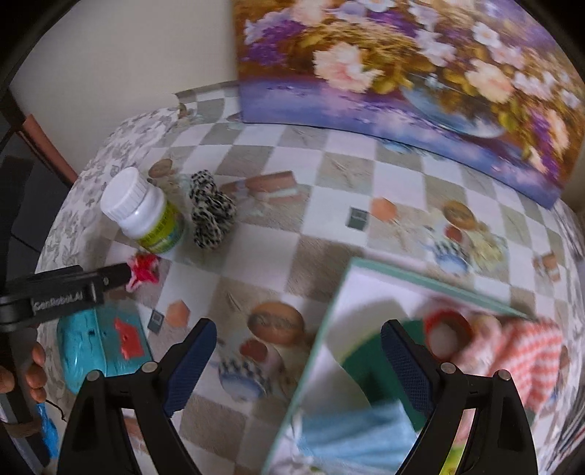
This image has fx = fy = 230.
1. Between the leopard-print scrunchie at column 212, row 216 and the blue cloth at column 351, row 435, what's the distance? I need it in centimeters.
20.7
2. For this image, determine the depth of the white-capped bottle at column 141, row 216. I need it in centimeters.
16.4
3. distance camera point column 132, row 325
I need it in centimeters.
18.2
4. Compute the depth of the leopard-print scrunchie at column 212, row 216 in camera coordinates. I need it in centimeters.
19.0
